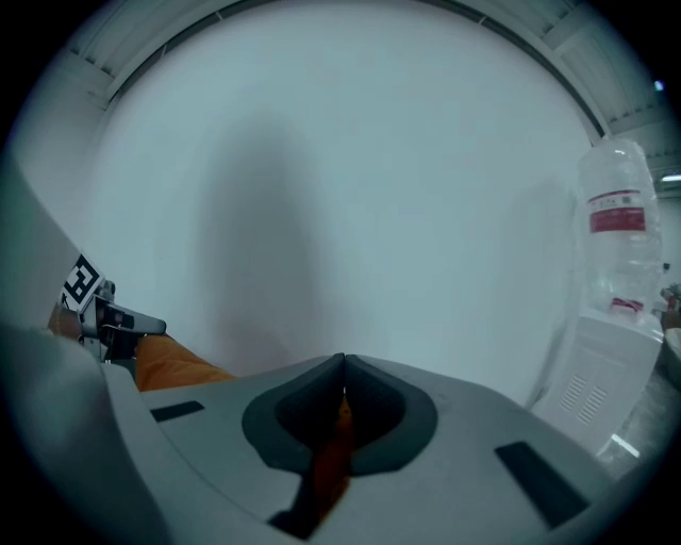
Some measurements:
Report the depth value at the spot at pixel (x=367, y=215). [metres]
roughly 0.296 m
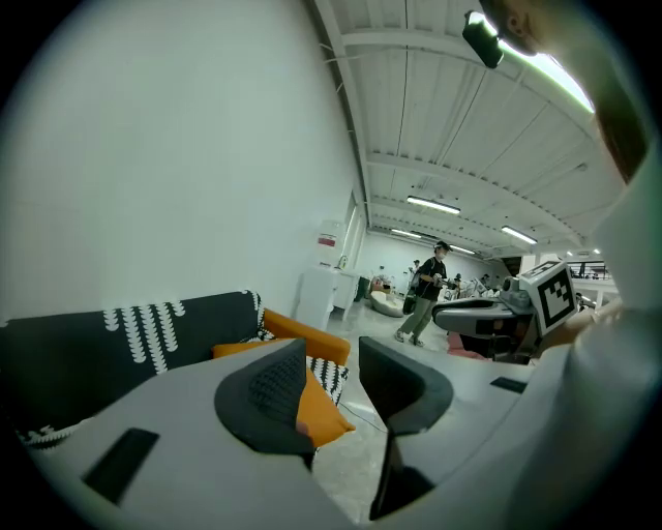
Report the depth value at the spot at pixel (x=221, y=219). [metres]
roughly 0.668 m
